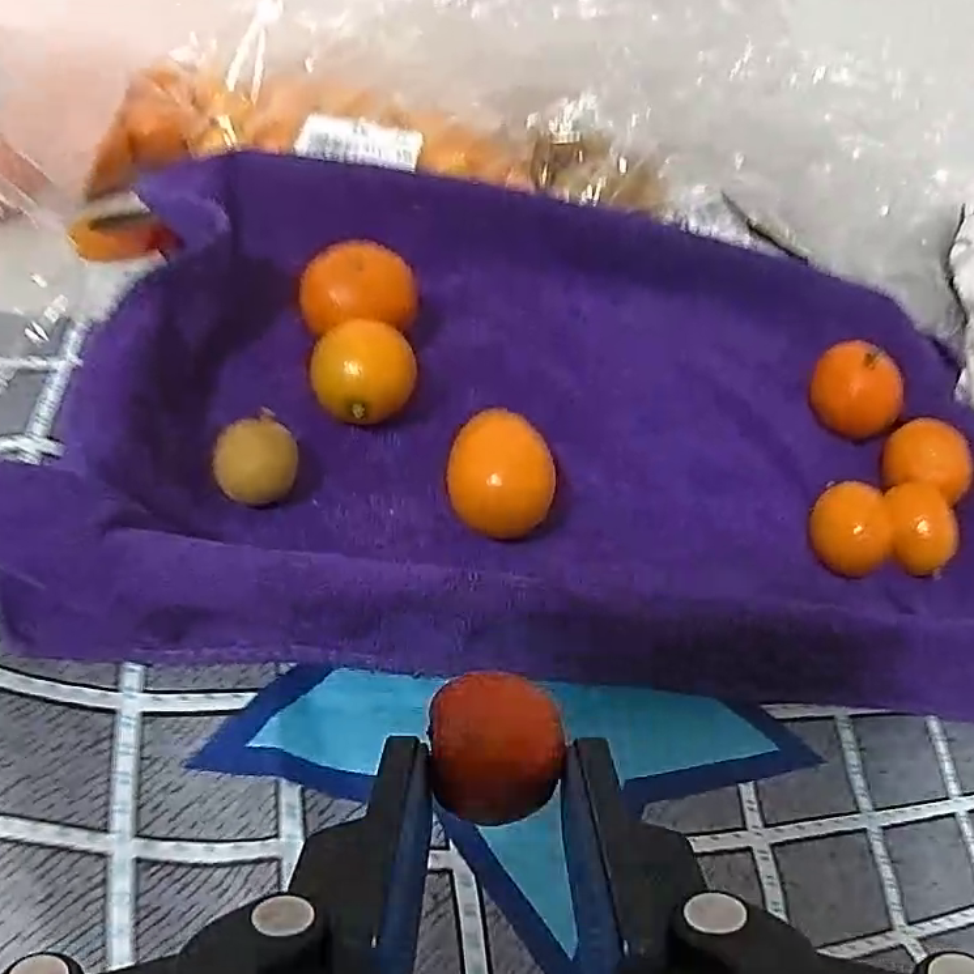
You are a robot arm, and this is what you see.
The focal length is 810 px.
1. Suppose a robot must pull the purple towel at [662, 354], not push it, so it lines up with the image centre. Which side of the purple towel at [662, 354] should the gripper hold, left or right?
Left
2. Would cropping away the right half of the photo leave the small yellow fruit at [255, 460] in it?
Yes
